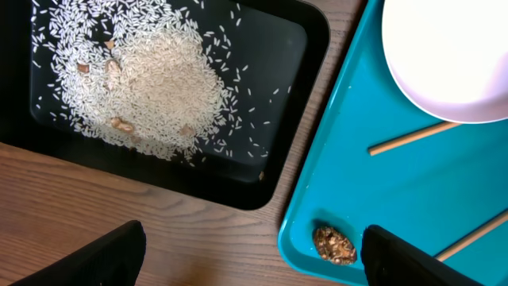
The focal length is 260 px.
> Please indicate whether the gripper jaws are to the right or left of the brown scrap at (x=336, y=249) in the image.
left
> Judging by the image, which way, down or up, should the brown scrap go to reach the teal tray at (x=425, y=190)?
up
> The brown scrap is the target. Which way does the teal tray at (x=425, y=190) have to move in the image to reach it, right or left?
left
